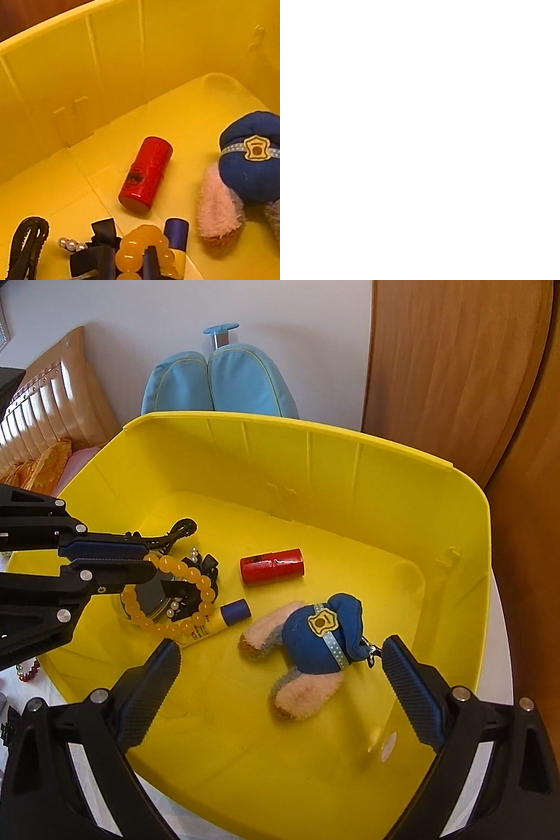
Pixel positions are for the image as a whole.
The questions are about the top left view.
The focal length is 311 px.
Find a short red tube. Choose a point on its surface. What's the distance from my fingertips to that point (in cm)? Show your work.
Where the fingertips would meet: pixel (127, 261), depth ≈ 13.1 cm
Short red tube: pixel (146, 176), depth ≈ 21.5 cm
Ahead = object depth - fingertip depth = 21.5 - 13.1 = 8.4 cm
Right of the fingertips ≈ 1.3 cm
Down from the fingertips ≈ -3.8 cm
Total distance = √(ahead² + right² + down²) = √(8.4² + 1.3² + (-3.8)²) = 9.3 cm
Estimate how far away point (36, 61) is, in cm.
18.1
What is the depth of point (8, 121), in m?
0.21
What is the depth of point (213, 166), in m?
0.21
